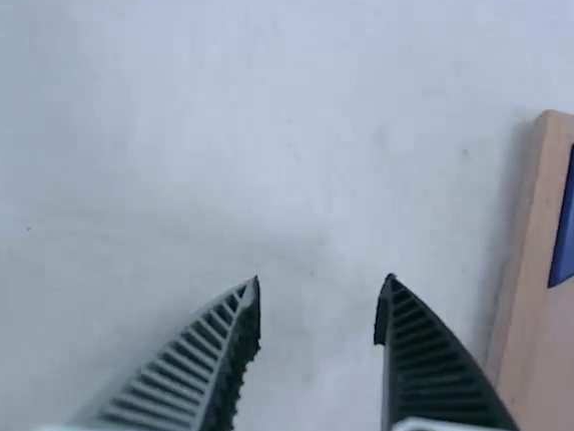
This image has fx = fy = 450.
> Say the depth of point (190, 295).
Looks like 14.3cm.
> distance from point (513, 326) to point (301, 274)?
Just about 6.5cm.
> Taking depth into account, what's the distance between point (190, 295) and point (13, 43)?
~9.6cm
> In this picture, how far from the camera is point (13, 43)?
I'd estimate 13.9cm.
